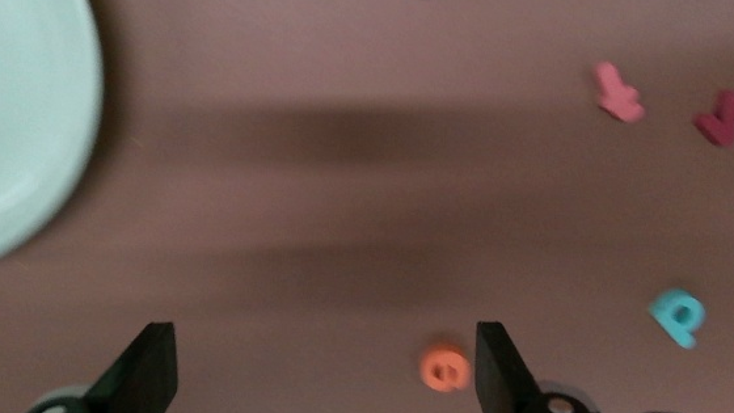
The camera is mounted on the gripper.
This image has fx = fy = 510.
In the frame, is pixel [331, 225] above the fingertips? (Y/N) Y.
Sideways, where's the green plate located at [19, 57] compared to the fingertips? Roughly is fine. Left 6 in.
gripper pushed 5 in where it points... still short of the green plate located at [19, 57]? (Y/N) N.
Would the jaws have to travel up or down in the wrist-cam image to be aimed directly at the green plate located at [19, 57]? Up.
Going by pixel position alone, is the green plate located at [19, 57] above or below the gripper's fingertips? Above.
